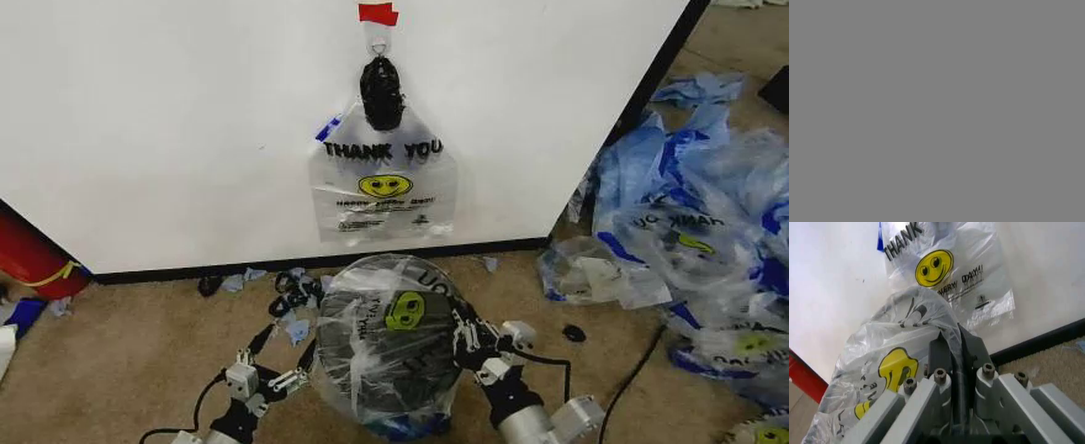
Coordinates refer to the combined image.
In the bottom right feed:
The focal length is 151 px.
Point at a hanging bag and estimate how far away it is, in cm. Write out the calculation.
Position in the image: (946, 273)
Opposite edges: (887, 275), (1006, 275)
Size in pixels = 1006 - 887 = 119 px
Physical size ~ 33.2 cm
Distance from the camera = focal length * physical size / size in pixels = 151 * 33.2 / 119 = 42.1 cm
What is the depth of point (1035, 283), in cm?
42.2
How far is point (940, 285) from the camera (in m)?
0.401
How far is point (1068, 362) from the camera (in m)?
0.452
